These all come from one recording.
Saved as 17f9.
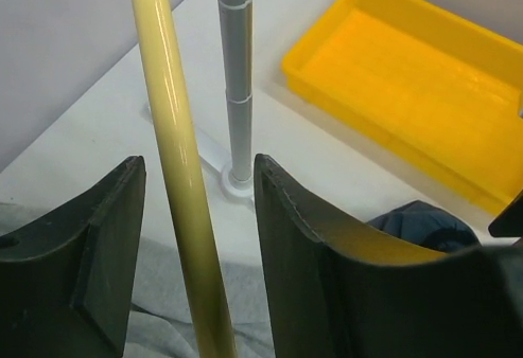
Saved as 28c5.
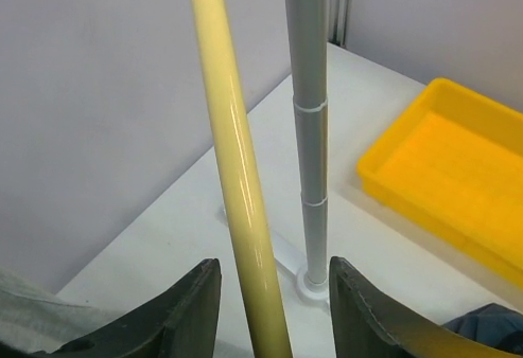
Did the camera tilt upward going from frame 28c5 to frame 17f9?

No.

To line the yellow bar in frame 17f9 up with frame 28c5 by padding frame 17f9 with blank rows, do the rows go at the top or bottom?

Top.

